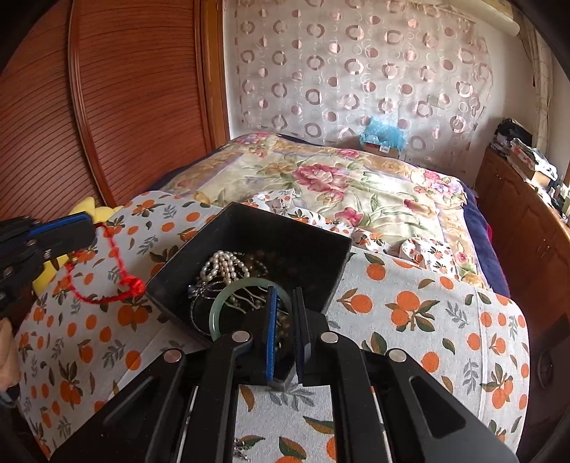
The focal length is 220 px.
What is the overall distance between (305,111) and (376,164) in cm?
103.6

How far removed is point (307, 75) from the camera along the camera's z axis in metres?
1.462

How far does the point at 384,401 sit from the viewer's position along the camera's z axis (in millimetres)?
55

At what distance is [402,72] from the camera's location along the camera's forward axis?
3.784ft

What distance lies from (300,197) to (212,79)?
1.671 meters

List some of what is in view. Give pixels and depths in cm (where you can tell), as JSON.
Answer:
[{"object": "black open box", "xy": [314, 242], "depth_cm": 19.3}, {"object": "cloth", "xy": [427, 320], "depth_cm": 17.4}, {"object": "white pearl necklace", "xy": [224, 265]}, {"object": "wooden panel", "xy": [124, 106], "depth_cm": 58.3}, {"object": "pale green jade bangle", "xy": [226, 293]}]

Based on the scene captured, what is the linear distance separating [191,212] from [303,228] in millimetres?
194

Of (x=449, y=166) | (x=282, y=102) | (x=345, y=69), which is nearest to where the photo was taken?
(x=345, y=69)

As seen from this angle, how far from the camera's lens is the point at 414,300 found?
0.632 feet

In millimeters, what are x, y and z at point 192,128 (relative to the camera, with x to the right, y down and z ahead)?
(-495, -606, 1010)

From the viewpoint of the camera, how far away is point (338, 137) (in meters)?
1.765

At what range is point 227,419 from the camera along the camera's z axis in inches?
1.73

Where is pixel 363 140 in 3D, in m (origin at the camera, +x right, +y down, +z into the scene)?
(0.648, -0.815, 1.582)

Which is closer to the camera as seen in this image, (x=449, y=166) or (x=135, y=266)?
(x=135, y=266)

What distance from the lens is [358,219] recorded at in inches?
28.71

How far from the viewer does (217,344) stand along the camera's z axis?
0.072 metres

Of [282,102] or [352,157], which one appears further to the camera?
[282,102]

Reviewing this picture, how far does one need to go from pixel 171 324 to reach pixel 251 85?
2155mm
